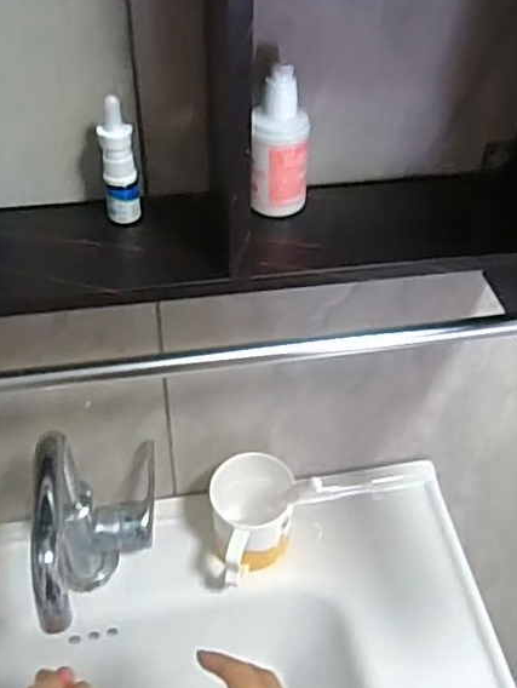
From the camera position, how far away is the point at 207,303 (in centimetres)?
69.5

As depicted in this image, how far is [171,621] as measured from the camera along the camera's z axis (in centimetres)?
82.0

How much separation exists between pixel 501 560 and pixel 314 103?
0.80 m

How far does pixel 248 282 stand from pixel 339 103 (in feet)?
0.52

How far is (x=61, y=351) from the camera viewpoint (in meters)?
0.68

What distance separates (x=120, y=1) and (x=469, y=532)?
2.704ft

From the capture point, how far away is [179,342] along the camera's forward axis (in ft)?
2.33

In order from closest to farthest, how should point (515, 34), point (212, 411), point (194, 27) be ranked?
point (194, 27), point (515, 34), point (212, 411)

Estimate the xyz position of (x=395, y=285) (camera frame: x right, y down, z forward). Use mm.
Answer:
(127, -55, 686)

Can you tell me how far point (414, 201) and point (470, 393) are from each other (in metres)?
0.28

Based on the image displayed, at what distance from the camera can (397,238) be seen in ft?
2.15

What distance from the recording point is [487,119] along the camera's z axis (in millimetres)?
579

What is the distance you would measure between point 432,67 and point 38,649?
2.213 feet

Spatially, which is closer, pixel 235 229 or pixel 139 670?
pixel 235 229

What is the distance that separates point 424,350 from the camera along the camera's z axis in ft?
2.50

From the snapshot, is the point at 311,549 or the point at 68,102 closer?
the point at 68,102

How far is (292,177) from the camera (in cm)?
54.0

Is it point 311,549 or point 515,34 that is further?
point 311,549

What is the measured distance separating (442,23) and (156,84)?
0.21 metres

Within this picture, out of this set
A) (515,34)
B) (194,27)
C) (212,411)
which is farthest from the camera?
(212,411)

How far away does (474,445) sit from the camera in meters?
0.91

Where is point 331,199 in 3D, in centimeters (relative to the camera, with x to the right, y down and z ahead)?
(6.3, -12.5, 63.1)

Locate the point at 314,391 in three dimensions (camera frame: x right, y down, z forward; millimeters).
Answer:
(58, 49, 781)
